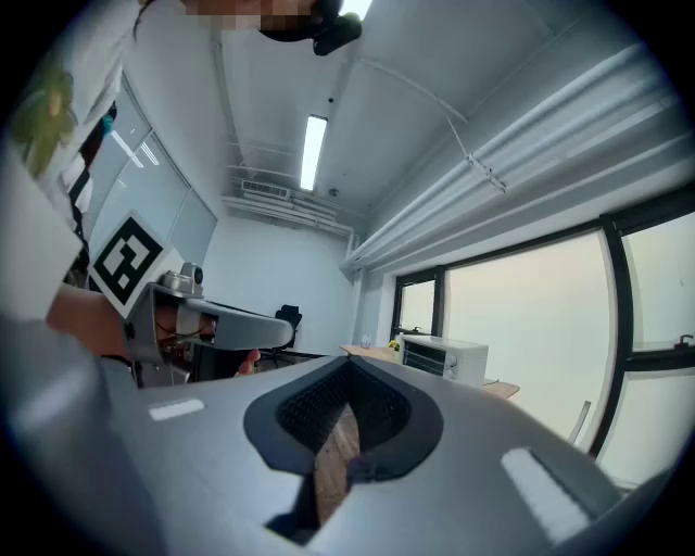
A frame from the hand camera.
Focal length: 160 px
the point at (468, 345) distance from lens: 2.1 feet
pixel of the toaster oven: (443, 357)
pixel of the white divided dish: not found
